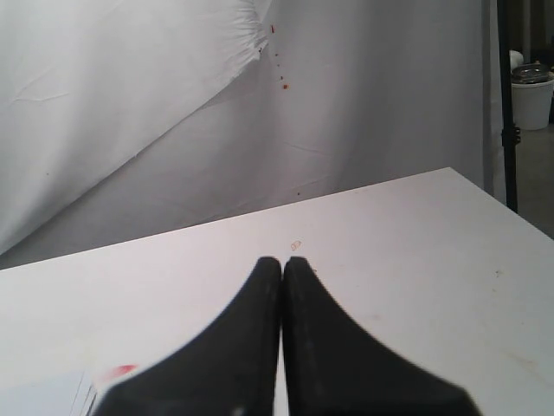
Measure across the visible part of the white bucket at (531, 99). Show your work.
Actual size: about 25.9 cm
Edges: (532, 84), (534, 129)
Apparent size = sqrt((534 - 532)^2 + (129 - 84)^2) = 45 px
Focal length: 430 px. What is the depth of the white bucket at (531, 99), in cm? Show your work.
Distance = focal length * actual size / apparent size = 430 * 25.9 / 45 = 247.5 cm
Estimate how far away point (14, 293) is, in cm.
59.6
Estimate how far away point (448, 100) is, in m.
0.976
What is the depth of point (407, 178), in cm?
69.3
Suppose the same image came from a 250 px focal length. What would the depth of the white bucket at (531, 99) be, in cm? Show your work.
Distance = focal length * actual size / apparent size = 250 * 25.9 / 45 = 143.9 cm
